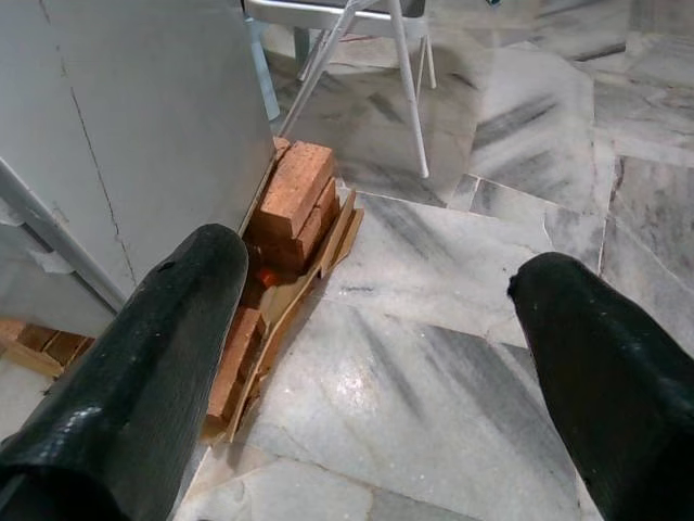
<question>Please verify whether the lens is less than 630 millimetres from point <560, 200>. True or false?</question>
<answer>false</answer>
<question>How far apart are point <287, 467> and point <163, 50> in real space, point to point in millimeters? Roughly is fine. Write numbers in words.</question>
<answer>six hundred sixty-seven millimetres</answer>
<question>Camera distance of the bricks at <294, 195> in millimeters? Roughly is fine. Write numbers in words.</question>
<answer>eight hundred fifty-seven millimetres</answer>
